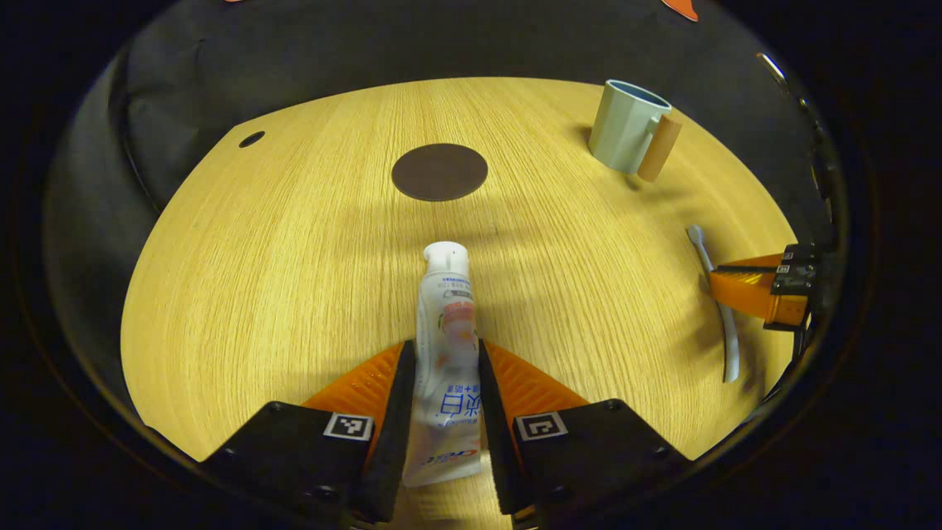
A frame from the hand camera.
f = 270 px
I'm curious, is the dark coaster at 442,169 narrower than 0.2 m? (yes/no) Yes
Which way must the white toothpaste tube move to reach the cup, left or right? Right
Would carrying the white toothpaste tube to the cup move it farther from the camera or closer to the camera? Farther
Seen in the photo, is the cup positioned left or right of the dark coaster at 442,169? Right
